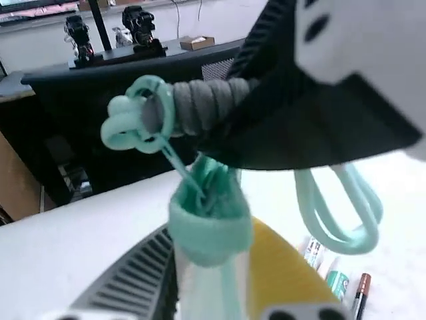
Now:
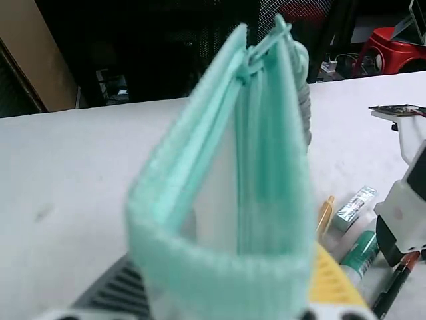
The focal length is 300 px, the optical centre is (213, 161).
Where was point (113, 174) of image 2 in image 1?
[83, 274]
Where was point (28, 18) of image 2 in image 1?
out of view
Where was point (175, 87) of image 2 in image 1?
[135, 171]
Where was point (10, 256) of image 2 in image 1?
out of view
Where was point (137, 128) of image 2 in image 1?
[102, 221]
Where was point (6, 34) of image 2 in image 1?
out of view
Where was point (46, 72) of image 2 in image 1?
[7, 179]
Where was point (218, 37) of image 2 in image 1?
hidden
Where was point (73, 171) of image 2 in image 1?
[42, 281]
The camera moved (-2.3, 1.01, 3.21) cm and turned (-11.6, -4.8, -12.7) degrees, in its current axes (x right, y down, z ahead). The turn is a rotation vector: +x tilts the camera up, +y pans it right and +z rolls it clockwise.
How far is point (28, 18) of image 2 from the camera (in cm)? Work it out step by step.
Same point in image 1: out of view, so can't triangulate
Estimated depth ≈ 106.3 cm
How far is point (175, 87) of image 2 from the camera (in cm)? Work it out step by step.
Same point in image 1: (135, 171)
Lens distortion: small
Without the rotation = (135, 171) rotated by (11.6, 4.8, 12.7) degrees = (166, 96)
Parallax in x = 166 - 175 = -9 px, too small to triangulate
Estimated depth ≈ 64.1 cm
